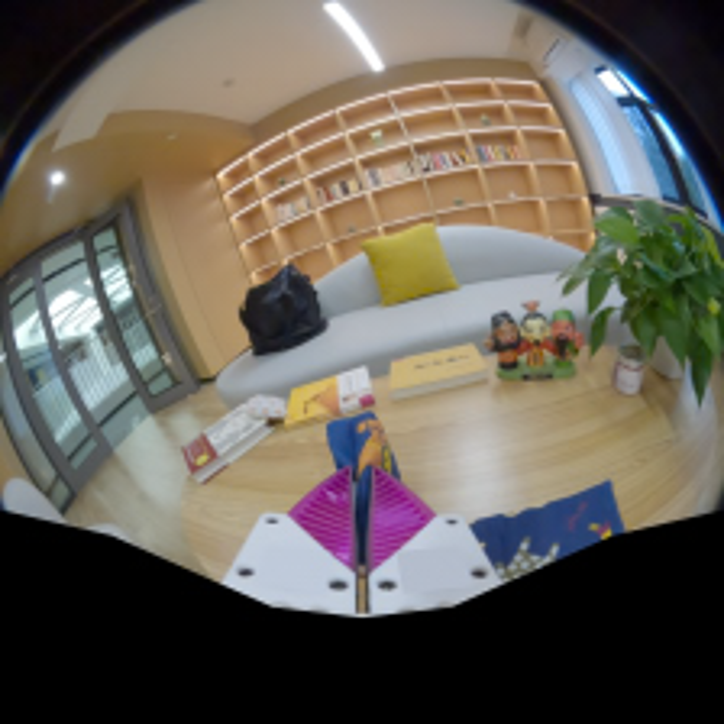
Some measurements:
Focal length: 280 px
Q: For this photo, is point (172, 269) or the black bag at (282, 311) closer to the camera?
A: The black bag at (282, 311).
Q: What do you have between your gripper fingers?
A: A blue piece of what looks like fabric with an orange design is between the fingers.
Q: Depth difference? the yellow cushion at (412, 263) vs. the spot at (486, 437). Give it in cm.
A: 94.0 centimetres.
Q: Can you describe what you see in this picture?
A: A gripper with magenta fingers is over a wooden table with books, figurines and a leafy plant, in front of a grey sofa and a large lit bookshelf.
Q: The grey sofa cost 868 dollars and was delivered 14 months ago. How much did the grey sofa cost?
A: The grey sofa cost 868 dollars.
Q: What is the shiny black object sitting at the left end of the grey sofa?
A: A black bag
